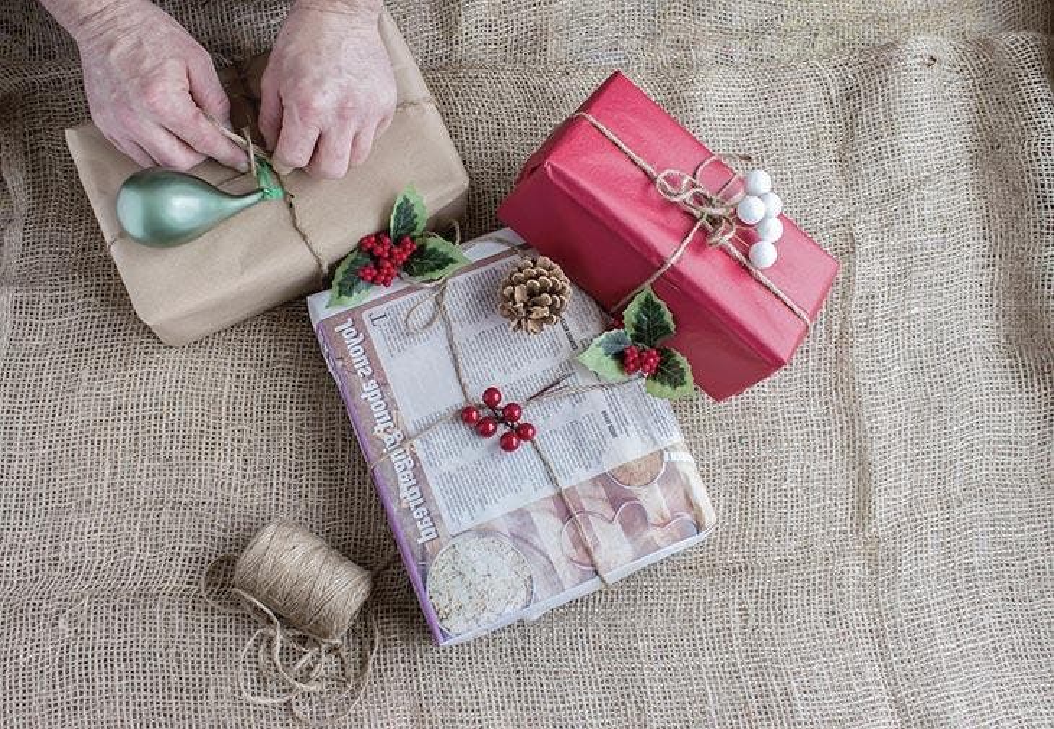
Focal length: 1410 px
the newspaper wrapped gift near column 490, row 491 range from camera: 1012 millimeters
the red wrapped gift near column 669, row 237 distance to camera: 971 millimeters
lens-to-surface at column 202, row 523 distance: 1035 millimeters
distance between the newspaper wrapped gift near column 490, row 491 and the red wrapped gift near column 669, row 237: 222 millimeters
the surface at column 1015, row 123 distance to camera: 1148 millimeters
